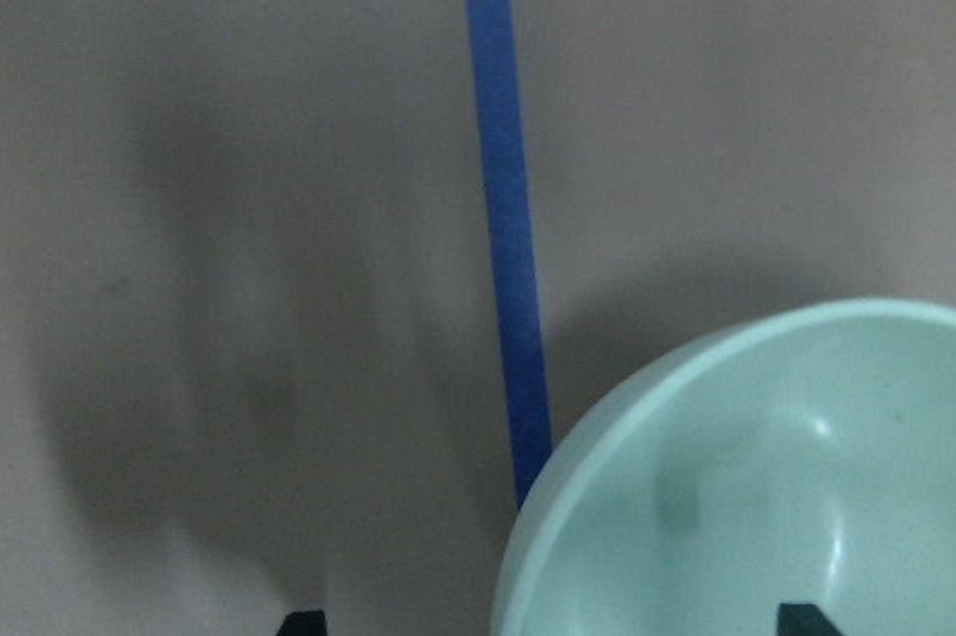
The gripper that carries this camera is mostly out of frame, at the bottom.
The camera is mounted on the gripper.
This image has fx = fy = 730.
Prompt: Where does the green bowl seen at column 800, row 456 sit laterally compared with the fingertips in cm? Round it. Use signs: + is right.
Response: +6

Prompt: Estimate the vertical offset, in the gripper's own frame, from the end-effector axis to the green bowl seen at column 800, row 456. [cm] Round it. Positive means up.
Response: +3

